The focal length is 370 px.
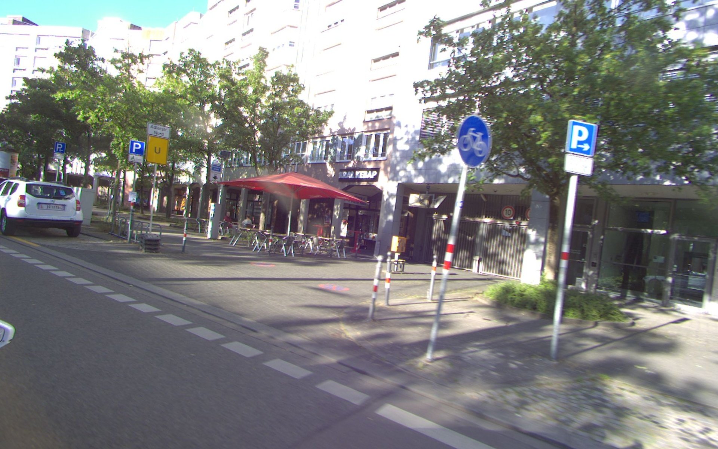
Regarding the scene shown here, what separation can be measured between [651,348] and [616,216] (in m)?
11.1

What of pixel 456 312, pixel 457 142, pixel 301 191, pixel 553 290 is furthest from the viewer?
pixel 301 191

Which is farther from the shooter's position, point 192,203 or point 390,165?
point 192,203

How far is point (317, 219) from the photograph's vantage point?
85.7 feet

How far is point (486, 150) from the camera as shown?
4.48 metres

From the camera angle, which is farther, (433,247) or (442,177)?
(433,247)

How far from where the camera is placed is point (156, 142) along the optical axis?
10.5 metres

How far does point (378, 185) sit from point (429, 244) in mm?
4183

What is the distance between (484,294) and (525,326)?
2907mm

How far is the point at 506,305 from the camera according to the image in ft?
28.2

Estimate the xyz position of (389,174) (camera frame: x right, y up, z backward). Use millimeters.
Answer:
(1454, 2927, -18555)

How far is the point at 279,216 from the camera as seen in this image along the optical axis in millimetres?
29837

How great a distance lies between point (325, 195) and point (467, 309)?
11.3 meters

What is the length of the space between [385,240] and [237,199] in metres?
22.0

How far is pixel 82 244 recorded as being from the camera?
10772 millimetres

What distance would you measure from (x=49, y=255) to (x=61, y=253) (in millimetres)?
347

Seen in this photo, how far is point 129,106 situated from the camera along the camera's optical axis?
1302 cm

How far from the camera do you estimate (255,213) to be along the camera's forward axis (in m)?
33.6

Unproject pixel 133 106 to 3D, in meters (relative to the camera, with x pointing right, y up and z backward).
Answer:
(-7.95, 4.29, -12.89)

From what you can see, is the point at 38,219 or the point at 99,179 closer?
the point at 38,219

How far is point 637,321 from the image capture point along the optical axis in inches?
357

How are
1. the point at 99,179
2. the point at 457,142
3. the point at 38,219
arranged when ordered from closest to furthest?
the point at 457,142
the point at 38,219
the point at 99,179

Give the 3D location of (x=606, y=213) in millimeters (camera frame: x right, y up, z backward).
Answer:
(9374, 768, -14077)
